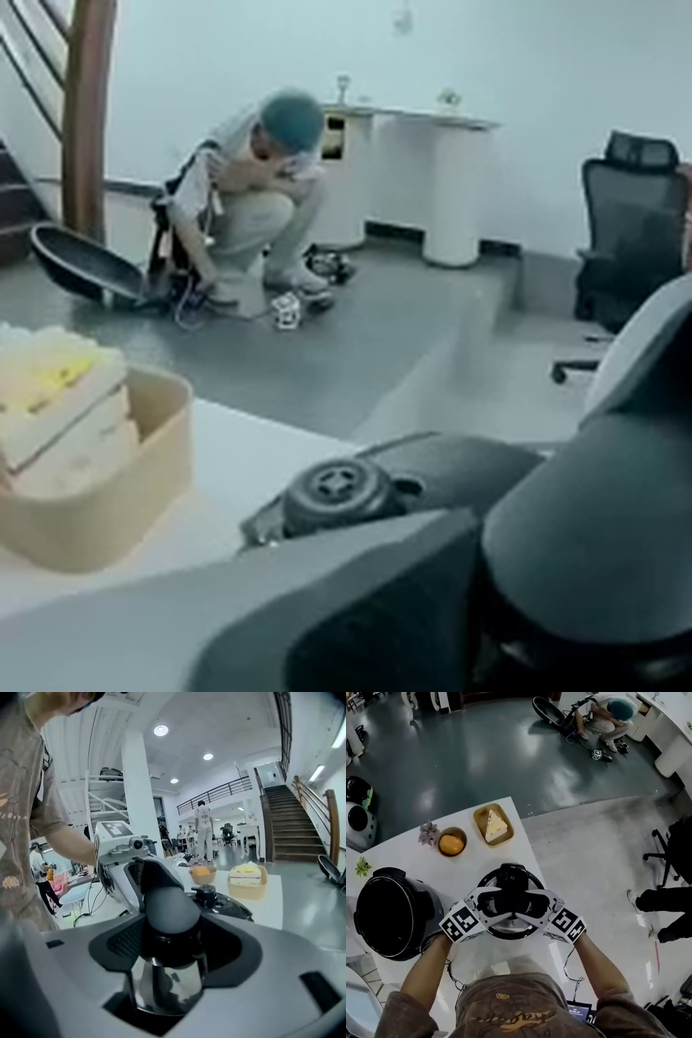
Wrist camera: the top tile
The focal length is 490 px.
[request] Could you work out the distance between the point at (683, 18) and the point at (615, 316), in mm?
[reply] It's about 1796 mm.
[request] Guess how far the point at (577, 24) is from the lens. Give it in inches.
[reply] Somewhere near 84.0 in.
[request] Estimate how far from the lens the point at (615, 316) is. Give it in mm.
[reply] It's about 1736 mm away.
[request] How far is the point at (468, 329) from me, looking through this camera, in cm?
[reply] I'd say 202.1 cm.
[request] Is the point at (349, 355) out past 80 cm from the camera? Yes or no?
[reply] Yes
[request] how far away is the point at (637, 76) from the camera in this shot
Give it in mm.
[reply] About 2058 mm from the camera.
